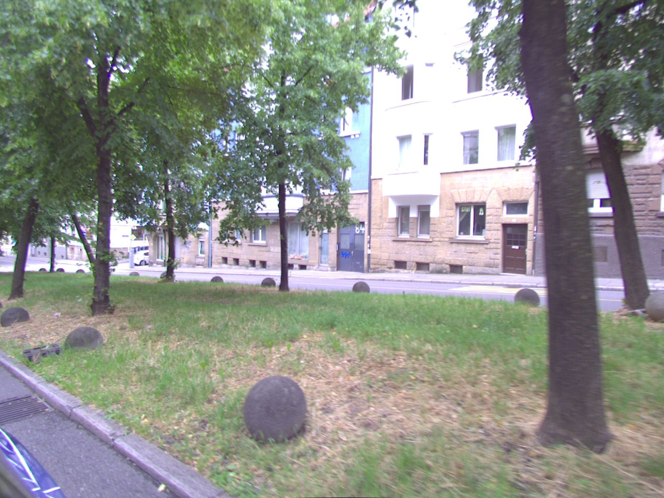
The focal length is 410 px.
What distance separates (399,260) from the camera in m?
21.1

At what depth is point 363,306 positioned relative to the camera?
7.37m

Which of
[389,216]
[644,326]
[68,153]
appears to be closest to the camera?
[644,326]

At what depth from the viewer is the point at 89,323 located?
25.4ft

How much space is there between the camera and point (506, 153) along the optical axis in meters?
17.9

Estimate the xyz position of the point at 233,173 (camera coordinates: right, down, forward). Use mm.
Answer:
(-2774, -2071, 11812)

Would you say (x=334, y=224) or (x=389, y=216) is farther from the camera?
(x=389, y=216)

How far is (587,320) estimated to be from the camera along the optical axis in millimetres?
5669

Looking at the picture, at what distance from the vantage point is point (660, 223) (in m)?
13.8

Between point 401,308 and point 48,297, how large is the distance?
10561 millimetres

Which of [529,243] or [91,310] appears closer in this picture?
[91,310]

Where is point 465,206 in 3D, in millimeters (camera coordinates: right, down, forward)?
(6336, -1963, 19368)

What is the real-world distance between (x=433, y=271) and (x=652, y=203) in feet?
29.1

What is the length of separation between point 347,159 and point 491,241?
9.36 metres

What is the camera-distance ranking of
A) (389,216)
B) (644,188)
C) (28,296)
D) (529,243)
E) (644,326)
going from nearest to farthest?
(644,326) → (28,296) → (644,188) → (529,243) → (389,216)

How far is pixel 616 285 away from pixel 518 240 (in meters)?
6.67

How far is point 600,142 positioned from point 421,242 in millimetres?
13773

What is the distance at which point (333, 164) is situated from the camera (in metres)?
10.7

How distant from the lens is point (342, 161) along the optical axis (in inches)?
481

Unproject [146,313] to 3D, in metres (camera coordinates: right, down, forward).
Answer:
(-3.65, 1.24, 8.30)

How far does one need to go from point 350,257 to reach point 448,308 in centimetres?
1685

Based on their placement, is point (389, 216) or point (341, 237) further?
point (341, 237)

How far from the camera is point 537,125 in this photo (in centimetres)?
282
